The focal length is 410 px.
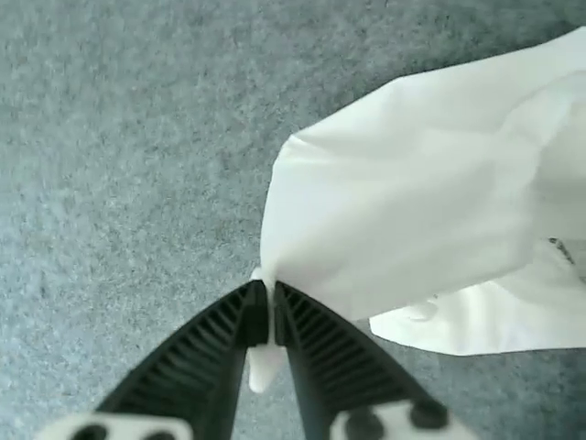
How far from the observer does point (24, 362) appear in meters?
0.32

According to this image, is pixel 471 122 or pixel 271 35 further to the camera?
pixel 271 35

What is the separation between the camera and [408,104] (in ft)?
0.67

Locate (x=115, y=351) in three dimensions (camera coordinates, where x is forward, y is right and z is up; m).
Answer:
(0.298, -0.126, -0.094)

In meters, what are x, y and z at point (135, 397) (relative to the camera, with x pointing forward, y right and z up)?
(0.082, -0.031, -0.035)

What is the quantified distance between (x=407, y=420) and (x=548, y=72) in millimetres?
191

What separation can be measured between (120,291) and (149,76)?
15.5 centimetres

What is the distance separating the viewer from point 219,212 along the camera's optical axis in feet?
0.90

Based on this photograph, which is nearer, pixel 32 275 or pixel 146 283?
pixel 146 283

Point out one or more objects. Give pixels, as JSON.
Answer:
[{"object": "white shirt", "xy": [403, 211]}]

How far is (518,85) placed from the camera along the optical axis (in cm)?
19.8

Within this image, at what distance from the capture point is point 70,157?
0.31 metres

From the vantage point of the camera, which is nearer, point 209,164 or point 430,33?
point 430,33

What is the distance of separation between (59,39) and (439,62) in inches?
10.96

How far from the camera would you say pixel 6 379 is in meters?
0.33

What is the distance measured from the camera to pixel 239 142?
271 mm

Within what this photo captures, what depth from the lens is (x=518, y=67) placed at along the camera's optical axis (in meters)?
0.20

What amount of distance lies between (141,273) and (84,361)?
83 millimetres
